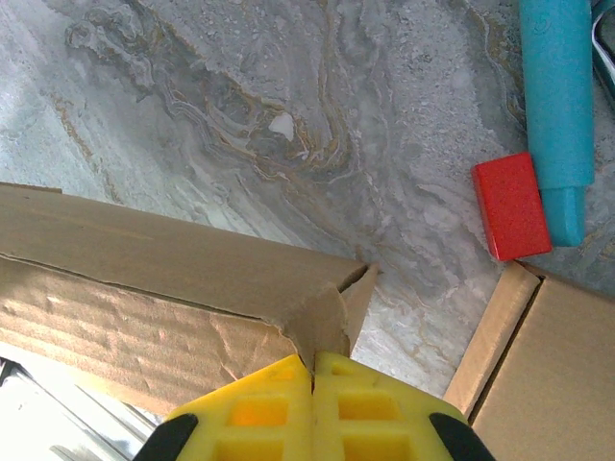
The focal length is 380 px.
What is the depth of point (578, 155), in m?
0.207
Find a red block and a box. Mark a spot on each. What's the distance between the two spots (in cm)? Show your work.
Red block: at (504, 181), depth ≈ 21.8 cm
Box: at (532, 384), depth ≈ 19.9 cm
Difference across the image ≈ 11.1 cm
Depth difference = 21.8 - 19.9 = 1.9 cm
Straight-line distance = √(difference across the image² + depth difference²) = √(11.1² + 1.9²) = 11.3 cm
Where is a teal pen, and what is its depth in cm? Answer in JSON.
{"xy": [555, 26], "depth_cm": 20.2}
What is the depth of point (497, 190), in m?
0.220
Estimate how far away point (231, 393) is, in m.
0.072
